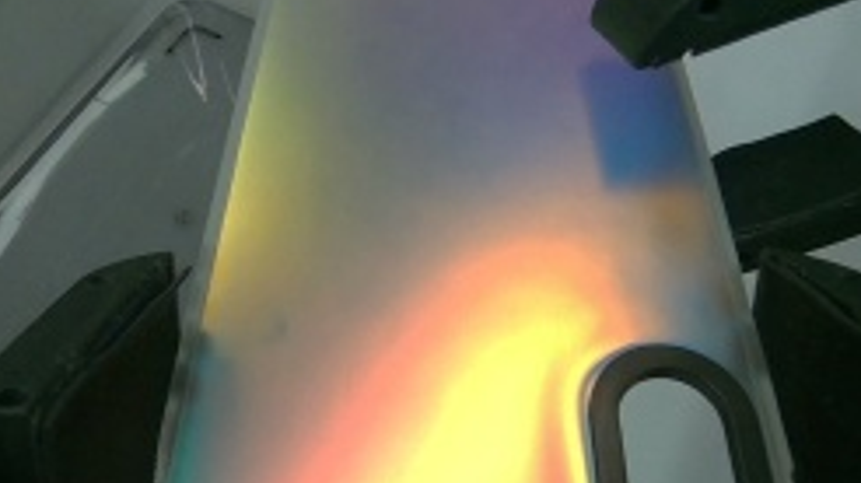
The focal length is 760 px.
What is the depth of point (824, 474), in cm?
7.9
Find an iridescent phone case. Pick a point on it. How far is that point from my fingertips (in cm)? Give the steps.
Where the fingertips would meet: pixel (447, 302), depth ≈ 11.4 cm
Iridescent phone case: pixel (467, 278), depth ≈ 8.9 cm
Ahead = object depth - fingertip depth = 8.9 - 11.4 = -2.5 cm
Right of the fingertips ≈ 0.0 cm
Down from the fingertips ≈ -0.4 cm
Straight-line distance = sqrt(ahead^2 + right^2 + down^2) = sqrt((-2.5)^2 + 0.0^2 + (-0.4)^2) = 2.5 cm
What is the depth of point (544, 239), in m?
0.091
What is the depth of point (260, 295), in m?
0.089
